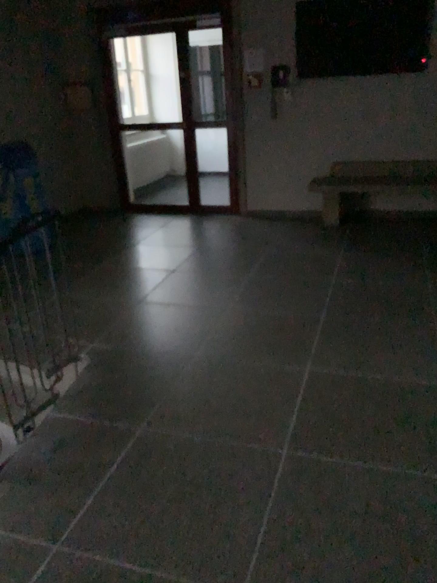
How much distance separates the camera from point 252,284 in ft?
12.6

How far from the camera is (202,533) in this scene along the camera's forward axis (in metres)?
1.74

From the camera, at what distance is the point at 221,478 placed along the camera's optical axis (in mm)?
1982

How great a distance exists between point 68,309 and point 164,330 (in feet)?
2.82

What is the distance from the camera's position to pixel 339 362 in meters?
2.73

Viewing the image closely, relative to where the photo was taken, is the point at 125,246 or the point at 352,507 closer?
the point at 352,507

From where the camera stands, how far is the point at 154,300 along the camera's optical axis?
3.67 metres

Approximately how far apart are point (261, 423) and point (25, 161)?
12.3 ft

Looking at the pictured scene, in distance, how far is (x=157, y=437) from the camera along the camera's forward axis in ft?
7.36

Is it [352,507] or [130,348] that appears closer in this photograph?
[352,507]

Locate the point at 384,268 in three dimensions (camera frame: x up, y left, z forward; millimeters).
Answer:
(133, -1362, 3996)

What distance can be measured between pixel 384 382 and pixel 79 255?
10.8 ft

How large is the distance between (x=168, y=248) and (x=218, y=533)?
3.31m

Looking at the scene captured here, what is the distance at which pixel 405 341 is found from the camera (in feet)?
9.48

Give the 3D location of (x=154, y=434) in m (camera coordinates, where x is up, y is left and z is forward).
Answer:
(-0.69, 0.29, 2.26)

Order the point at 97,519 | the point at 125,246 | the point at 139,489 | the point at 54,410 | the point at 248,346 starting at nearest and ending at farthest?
the point at 97,519 → the point at 139,489 → the point at 54,410 → the point at 248,346 → the point at 125,246

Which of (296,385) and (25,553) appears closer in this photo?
(25,553)

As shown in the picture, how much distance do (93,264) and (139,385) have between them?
2142 millimetres

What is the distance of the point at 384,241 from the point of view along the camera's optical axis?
4555 mm

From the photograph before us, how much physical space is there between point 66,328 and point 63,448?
1.26m

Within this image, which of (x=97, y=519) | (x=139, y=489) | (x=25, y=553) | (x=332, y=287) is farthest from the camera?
(x=332, y=287)

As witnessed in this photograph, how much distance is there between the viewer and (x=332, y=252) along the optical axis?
4414mm

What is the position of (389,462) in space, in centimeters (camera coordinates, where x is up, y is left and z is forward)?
(-72, -70, 200)
